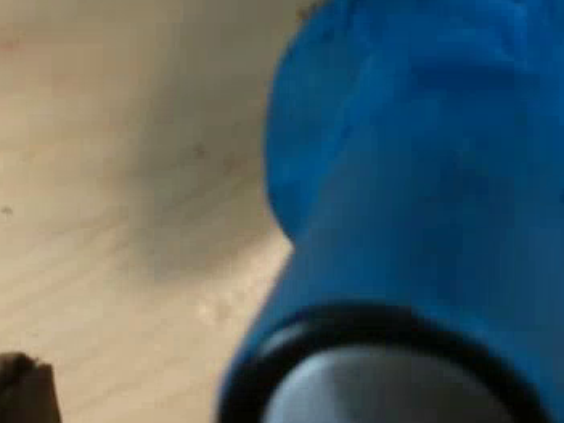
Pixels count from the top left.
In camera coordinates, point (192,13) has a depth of 11.4 cm.
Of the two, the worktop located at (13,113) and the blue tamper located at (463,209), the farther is the worktop.
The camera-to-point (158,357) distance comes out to 13.7 cm.
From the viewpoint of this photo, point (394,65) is 9.7 cm away.
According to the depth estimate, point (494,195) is 7.9 cm from the camera.
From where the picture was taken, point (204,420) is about 13.9 cm away.
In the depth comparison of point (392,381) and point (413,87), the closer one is point (392,381).
